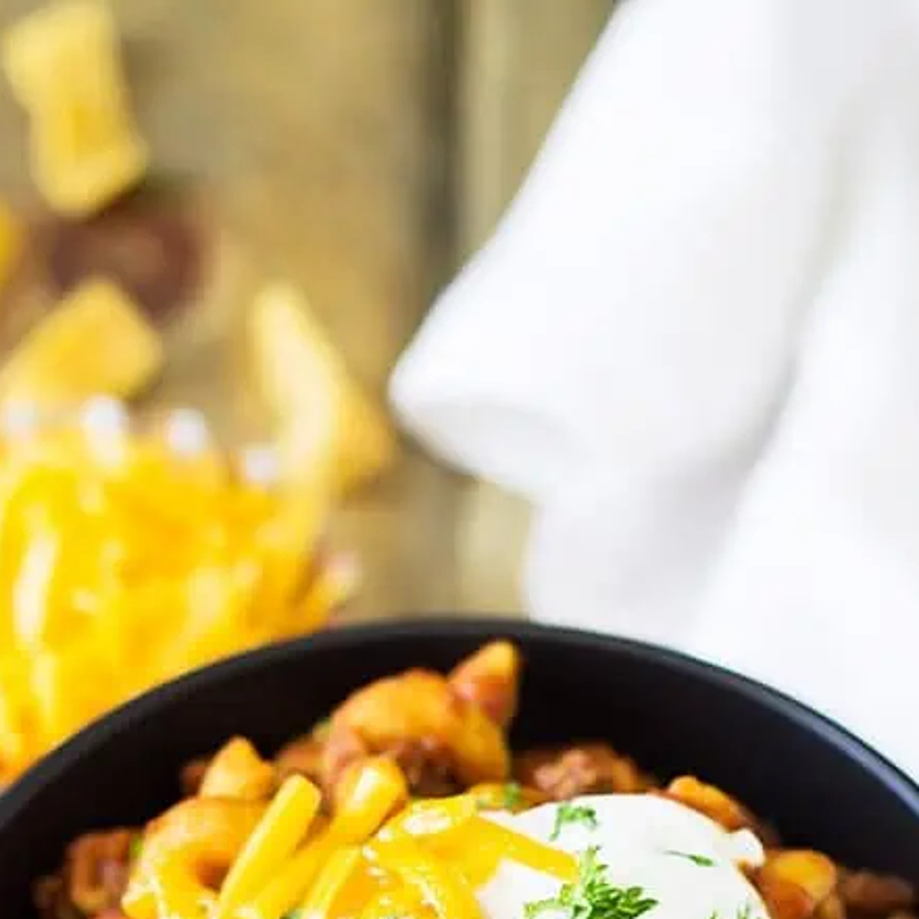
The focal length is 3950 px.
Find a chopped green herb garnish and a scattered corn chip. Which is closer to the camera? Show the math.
Chopped green herb garnish: at (584, 909), depth ~ 45.0 cm
Scattered corn chip: at (313, 396), depth ~ 64.9 cm
Depths: 45.0 < 64.9
Answer: chopped green herb garnish
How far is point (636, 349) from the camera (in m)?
0.593
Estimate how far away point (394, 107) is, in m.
0.720
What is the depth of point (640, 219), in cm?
58.8
